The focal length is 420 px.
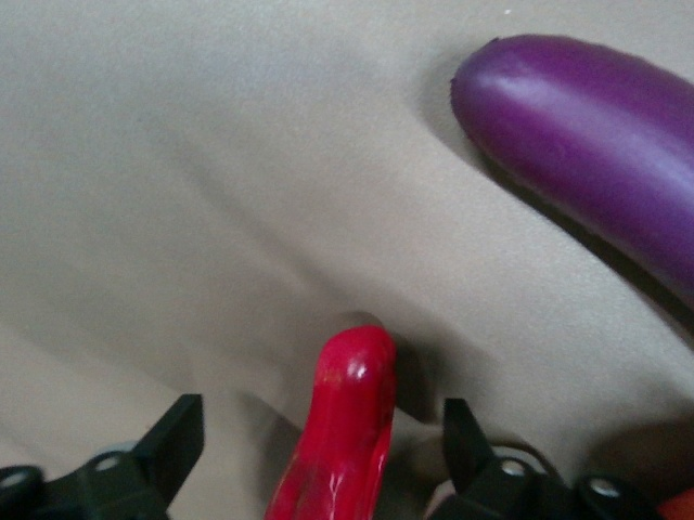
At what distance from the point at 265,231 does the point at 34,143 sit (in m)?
0.088

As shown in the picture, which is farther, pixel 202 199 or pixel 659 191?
pixel 202 199

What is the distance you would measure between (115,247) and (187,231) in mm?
30

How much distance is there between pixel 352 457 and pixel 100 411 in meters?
0.114

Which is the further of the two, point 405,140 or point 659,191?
point 405,140

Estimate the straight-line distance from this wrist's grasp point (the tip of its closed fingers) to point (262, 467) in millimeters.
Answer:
34

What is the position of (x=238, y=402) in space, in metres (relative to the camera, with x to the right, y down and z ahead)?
(-0.044, 0.054, 0.164)

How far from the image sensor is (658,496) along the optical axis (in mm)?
152

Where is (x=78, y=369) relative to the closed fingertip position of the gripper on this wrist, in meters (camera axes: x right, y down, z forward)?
(-0.100, -0.019, 0.006)

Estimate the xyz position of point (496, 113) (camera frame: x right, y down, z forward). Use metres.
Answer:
(0.035, -0.037, 0.101)

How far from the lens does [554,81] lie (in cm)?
9.6

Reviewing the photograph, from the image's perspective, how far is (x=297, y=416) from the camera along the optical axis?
0.162 metres

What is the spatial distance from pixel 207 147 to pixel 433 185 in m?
0.075

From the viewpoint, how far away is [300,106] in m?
0.133

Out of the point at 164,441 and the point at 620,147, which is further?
the point at 164,441

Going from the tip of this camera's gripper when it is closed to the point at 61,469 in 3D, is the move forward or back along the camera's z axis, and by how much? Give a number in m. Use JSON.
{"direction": "forward", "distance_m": 0.021}

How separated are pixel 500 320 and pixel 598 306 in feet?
0.103

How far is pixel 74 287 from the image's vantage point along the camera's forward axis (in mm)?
160

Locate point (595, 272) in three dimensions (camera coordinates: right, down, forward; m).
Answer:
(0.079, 0.003, 0.134)

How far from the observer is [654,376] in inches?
5.54

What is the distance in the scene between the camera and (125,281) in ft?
0.514

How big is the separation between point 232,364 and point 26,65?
0.409ft

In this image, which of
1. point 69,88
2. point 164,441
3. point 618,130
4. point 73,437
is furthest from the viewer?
point 73,437

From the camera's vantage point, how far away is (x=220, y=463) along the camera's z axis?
17.3 cm

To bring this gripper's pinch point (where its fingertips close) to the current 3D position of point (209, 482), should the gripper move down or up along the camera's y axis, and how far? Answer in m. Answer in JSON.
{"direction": "down", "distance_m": 0.030}

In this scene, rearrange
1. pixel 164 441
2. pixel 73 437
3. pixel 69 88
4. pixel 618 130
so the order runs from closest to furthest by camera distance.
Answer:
pixel 618 130 < pixel 164 441 < pixel 69 88 < pixel 73 437

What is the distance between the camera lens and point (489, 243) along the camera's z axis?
0.136 metres
